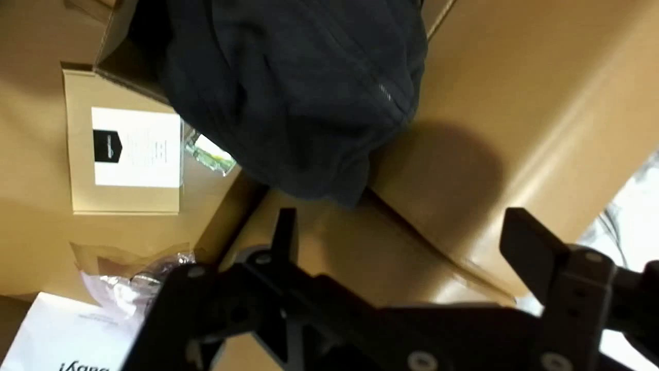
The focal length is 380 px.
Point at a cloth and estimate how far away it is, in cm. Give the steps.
Position in the image: (293, 93)
Endpoints: (170, 103), (417, 103)
Apparent size = 417 − 170 = 247 px
Actual size ≈ 27.7 cm
Distance from the camera = focal length × actual size / apparent size = 380 × 27.7 / 247 = 42.6 cm
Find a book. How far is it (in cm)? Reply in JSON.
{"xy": [123, 199], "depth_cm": 63.8}
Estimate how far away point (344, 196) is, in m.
0.494
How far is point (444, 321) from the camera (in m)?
0.092
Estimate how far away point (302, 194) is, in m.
0.484
